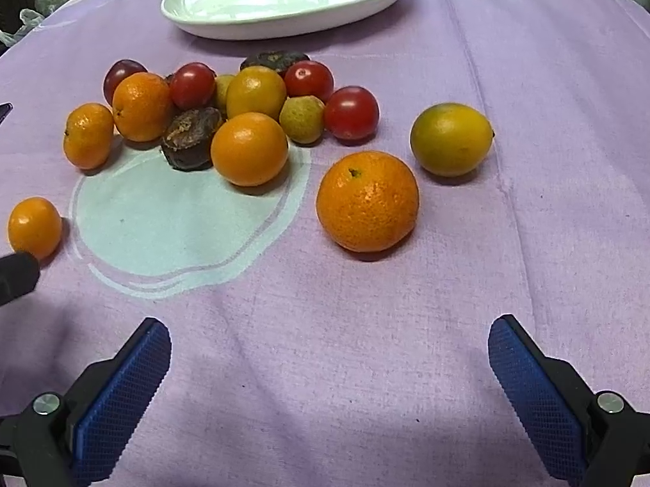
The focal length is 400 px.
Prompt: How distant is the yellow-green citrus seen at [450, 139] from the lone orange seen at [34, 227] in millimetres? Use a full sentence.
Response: The distance of the lone orange from the yellow-green citrus is about 219 mm.

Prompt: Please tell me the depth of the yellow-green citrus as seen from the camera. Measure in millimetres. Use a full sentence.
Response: Relative to the camera, the yellow-green citrus sits at a depth of 176 mm.

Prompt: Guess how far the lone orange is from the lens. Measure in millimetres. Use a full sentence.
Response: The depth of the lone orange is 167 mm.

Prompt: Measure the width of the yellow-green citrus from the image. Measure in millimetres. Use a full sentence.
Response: The breadth of the yellow-green citrus is about 39 mm.

